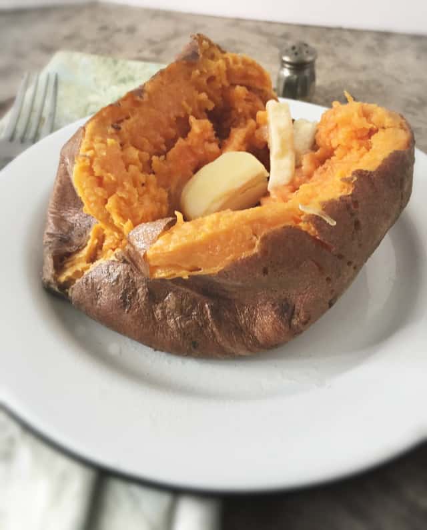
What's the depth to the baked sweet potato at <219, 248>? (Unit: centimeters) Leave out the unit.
32.5

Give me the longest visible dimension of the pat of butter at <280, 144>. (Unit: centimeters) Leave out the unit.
3.6

